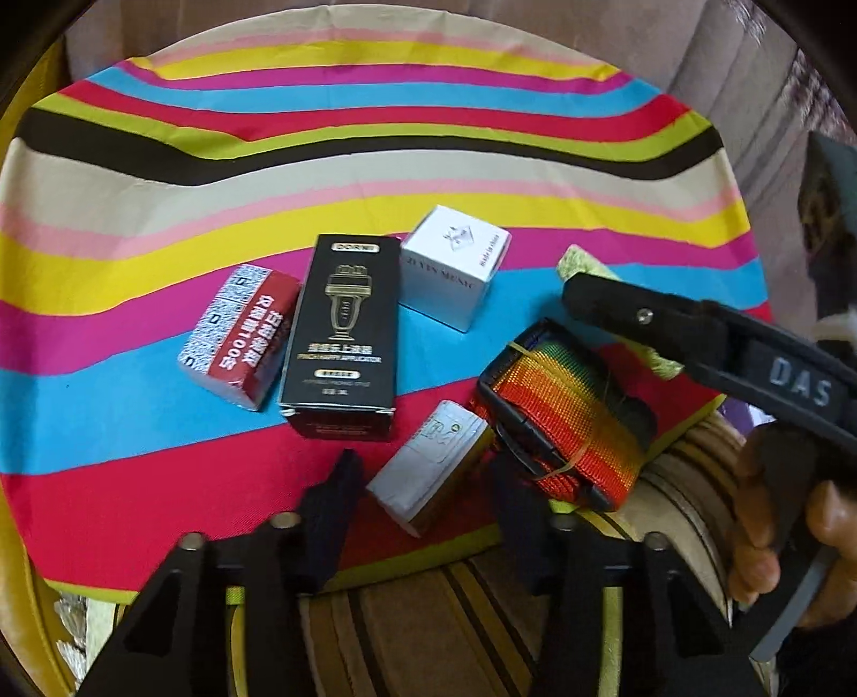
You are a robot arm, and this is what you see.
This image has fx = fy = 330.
<question>Depth to the white cube box @ x=453, y=252, please.</question>
<answer>around 13.7 cm</answer>
<question>Between the white cube box @ x=453, y=252 and the striped cloth @ x=197, y=158, how far is it?</question>
<answer>around 28.4 cm</answer>
<question>Before I do anything, I need to know how wide the white cube box @ x=453, y=252 is.</question>
<answer>around 4.1 cm</answer>
